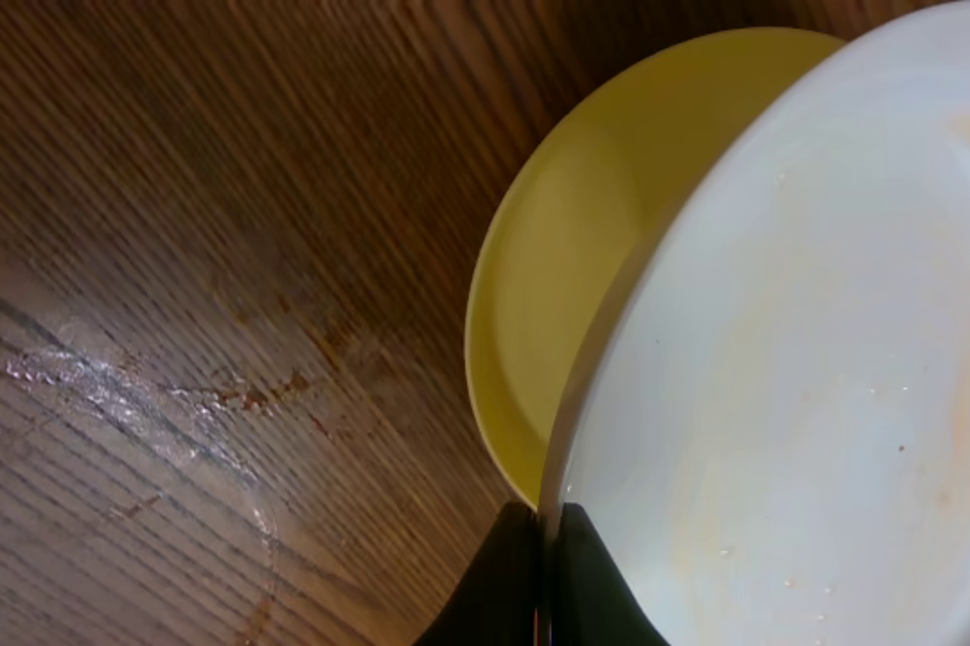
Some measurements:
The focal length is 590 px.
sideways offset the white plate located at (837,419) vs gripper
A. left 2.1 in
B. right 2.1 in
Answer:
B
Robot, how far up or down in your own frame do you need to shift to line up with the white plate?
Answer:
up 0.4 in
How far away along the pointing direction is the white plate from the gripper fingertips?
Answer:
0.6 in
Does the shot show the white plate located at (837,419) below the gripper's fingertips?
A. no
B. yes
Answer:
A
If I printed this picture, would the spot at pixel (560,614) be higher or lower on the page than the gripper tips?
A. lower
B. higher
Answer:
A
